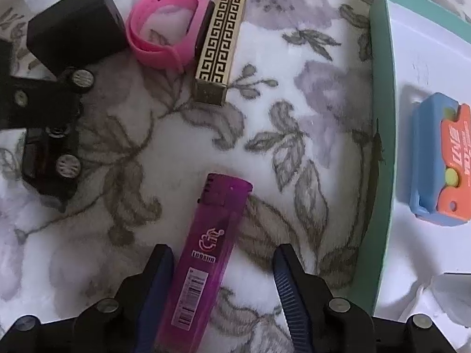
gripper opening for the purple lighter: 0.7 in
